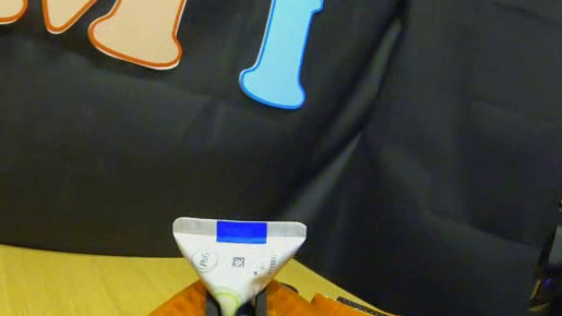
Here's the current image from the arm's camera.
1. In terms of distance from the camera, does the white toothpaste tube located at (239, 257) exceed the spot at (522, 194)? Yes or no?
No
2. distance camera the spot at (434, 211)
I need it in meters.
0.698 meters
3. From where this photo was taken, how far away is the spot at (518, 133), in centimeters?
69.2 centimeters
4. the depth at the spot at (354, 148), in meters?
0.810 meters
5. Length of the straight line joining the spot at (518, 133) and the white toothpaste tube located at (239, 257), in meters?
0.819 meters
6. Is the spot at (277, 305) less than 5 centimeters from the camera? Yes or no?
No
